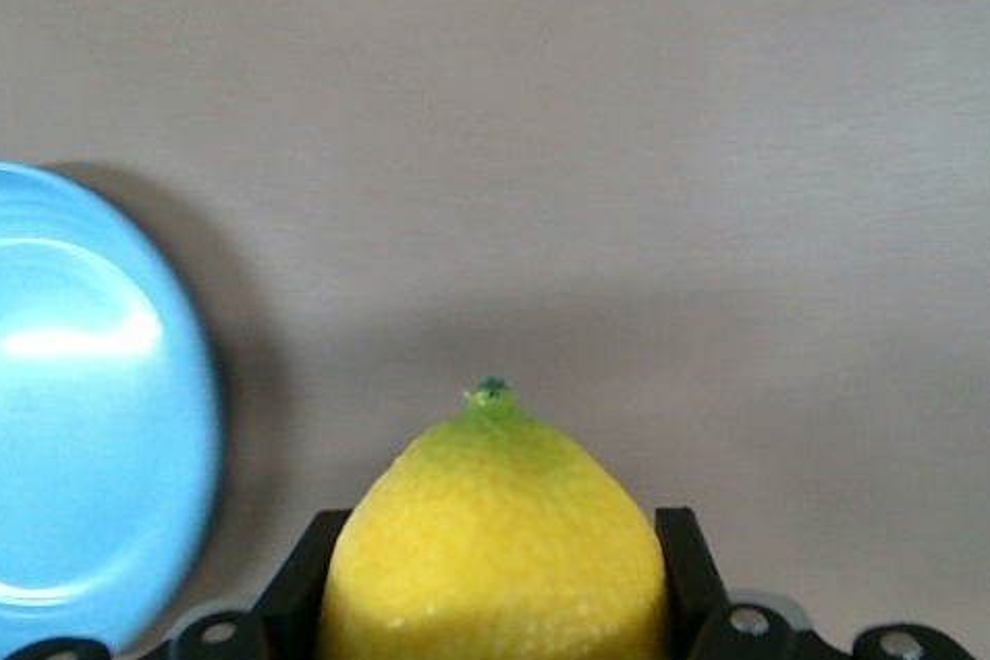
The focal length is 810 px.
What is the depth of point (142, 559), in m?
0.286
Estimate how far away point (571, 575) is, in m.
0.125
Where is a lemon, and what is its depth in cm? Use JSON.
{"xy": [497, 584], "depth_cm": 12.2}
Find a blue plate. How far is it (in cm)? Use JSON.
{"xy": [59, 414], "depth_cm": 30.3}
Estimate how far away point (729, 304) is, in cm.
26.7
